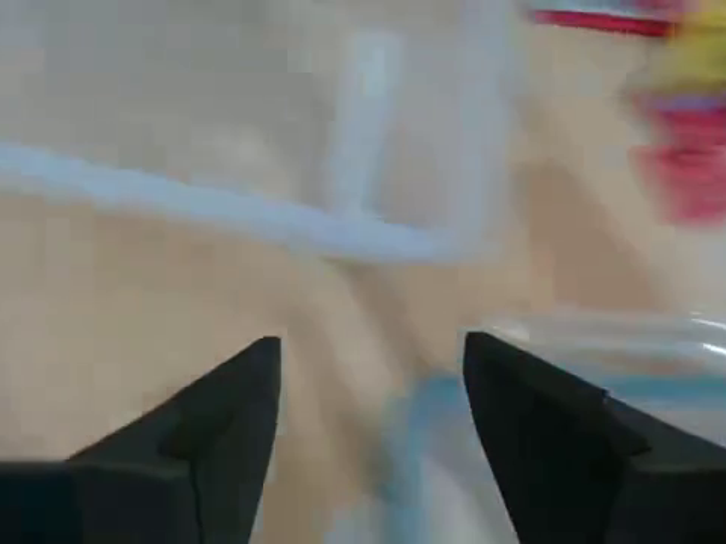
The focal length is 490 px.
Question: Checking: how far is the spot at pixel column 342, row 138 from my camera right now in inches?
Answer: 9.3

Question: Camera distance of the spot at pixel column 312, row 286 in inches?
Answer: 8.3

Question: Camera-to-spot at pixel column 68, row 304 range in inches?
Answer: 7.4

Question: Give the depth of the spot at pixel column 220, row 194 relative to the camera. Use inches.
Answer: 8.5

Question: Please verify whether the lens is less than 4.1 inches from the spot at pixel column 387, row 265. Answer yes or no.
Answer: no

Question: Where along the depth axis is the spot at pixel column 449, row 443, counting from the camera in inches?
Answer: 7.9

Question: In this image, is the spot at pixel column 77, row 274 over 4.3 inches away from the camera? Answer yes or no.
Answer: yes

